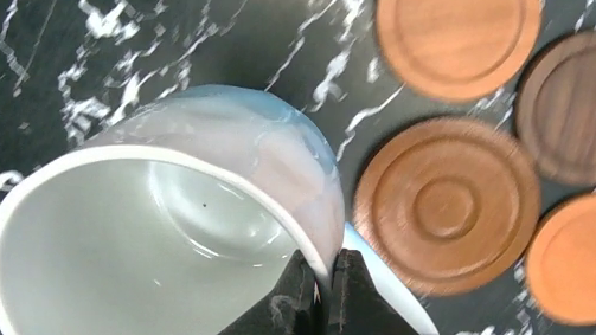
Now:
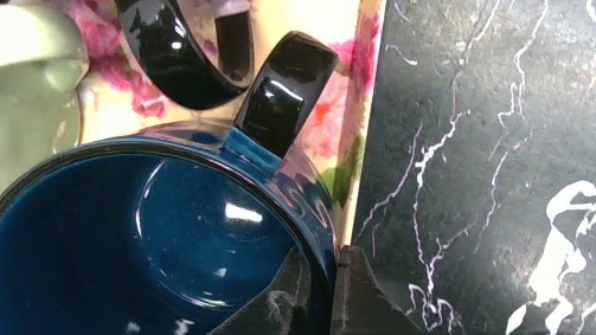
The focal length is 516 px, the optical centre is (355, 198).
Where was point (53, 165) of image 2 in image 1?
out of view
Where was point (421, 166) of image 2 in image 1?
out of view
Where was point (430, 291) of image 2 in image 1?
out of view
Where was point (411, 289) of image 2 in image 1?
out of view
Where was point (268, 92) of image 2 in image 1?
out of view
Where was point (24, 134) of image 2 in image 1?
out of view
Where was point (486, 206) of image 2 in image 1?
out of view
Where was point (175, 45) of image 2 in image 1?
out of view
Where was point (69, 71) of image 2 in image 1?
out of view
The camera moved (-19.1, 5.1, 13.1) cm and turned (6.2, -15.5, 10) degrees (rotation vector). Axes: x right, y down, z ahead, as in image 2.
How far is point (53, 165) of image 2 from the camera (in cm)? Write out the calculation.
In image 1: out of view, so can't triangulate
Estimated depth ≈ 11.4 cm
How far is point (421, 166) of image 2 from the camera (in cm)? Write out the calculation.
In image 1: out of view, so can't triangulate
Estimated depth ≈ 20.0 cm
